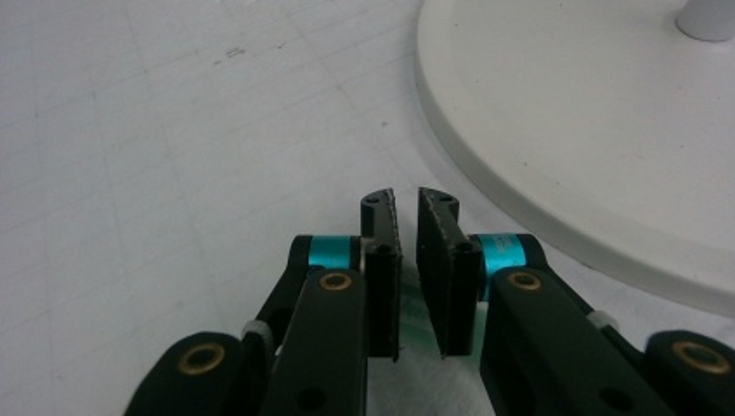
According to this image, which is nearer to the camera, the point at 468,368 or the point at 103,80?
the point at 468,368

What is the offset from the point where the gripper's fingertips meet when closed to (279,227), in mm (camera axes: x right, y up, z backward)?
(-37, 0, -9)

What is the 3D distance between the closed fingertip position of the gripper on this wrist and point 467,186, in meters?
0.029

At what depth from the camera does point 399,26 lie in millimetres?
170

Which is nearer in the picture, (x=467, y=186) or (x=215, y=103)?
(x=467, y=186)

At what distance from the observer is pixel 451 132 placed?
12.3cm

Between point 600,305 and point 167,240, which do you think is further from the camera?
point 167,240

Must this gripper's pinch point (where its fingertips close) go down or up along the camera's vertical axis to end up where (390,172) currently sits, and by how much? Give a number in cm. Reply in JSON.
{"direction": "up", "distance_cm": 1.8}

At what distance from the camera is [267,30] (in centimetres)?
17.7

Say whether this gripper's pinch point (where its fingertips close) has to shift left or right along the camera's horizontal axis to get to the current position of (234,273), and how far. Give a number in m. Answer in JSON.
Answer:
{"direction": "left", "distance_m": 0.049}

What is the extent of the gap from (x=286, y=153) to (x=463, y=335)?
9.0 cm

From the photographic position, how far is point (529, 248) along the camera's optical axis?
8.0cm

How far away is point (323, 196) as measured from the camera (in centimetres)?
12.6

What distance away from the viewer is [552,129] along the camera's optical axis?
119 millimetres

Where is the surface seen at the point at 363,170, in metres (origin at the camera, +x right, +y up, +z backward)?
(-0.001, 0.013, -0.130)

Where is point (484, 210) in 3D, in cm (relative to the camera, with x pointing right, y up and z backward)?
(3.7, -0.1, -11.8)

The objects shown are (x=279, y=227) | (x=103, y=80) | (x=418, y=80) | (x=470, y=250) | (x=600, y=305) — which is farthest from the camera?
(x=103, y=80)

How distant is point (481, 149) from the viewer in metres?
0.116

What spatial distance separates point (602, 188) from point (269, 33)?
0.500ft

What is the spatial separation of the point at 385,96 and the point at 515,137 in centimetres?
5.4

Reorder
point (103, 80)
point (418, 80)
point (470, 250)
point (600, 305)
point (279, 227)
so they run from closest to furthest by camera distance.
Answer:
1. point (470, 250)
2. point (600, 305)
3. point (279, 227)
4. point (418, 80)
5. point (103, 80)

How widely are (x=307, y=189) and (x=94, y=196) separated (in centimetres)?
7.8

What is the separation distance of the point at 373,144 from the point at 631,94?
0.087m

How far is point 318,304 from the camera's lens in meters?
0.062

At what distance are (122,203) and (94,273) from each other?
26mm

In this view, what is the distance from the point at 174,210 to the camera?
128mm

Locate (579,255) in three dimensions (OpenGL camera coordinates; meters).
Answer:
(0.060, -0.013, -0.105)
